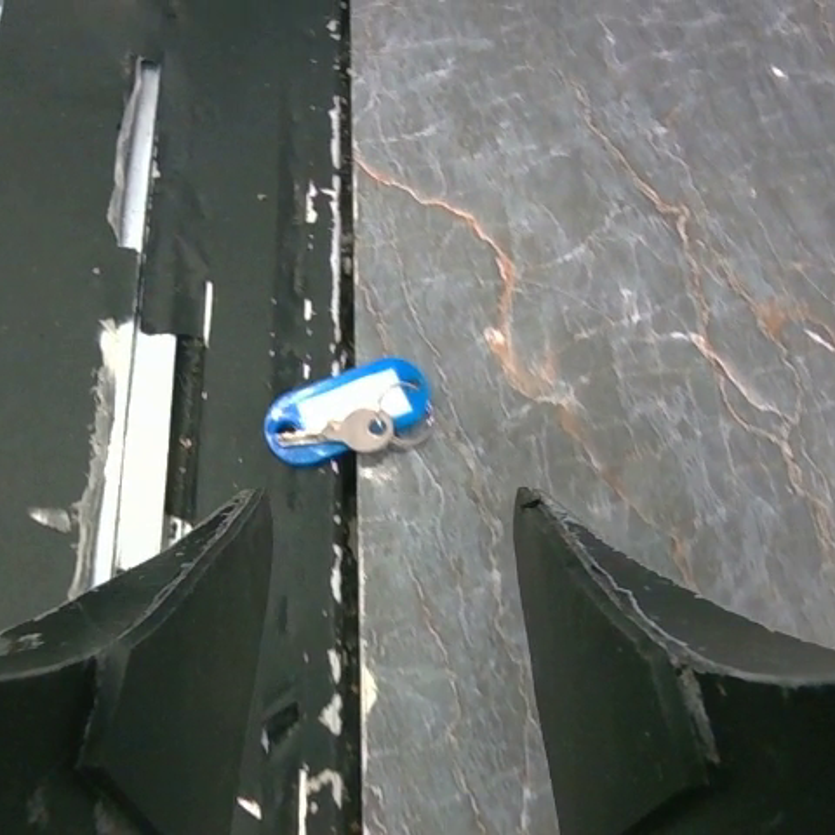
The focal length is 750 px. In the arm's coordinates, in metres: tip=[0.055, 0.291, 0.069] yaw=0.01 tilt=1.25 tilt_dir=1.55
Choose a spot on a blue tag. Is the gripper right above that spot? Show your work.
Blue tag: at (385, 387)
Going straight down, the gripper lands at: (372, 559)
Gap right in the image ≈ 0.002 m
Gap up in the image ≈ 0.049 m
Image right, in the arm's axes = (cos(yaw), sin(yaw)) = (cos(0.01), sin(0.01)) = (1.000, 0.010)
Image up, in the arm's axes = (-sin(yaw), cos(yaw)) = (-0.010, 1.000)
Move = gap right · image right + gap up · image up = 0.002 · (1.000, 0.010) + 0.049 · (-0.010, 1.000) = (0.002, 0.049) m
New position = tip + move = (0.055, 0.291) + (0.002, 0.049) = (0.057, 0.340) m
Distance to move = √(0.002² + 0.049²) = 0.049 m
Lined up (within 0.02 m)? 0.049 ≥ 0.02, so no
